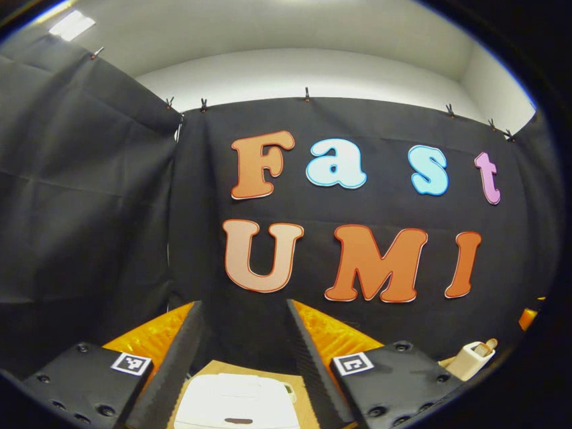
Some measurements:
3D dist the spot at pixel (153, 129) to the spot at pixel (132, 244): 66.2 centimeters
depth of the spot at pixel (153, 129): 85.2 centimeters
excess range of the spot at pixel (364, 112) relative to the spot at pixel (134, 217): 14.5 centimeters
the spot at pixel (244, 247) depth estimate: 84.3 centimeters
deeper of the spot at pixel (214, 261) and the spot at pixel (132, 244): the spot at pixel (214, 261)
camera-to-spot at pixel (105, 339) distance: 45.0 centimeters
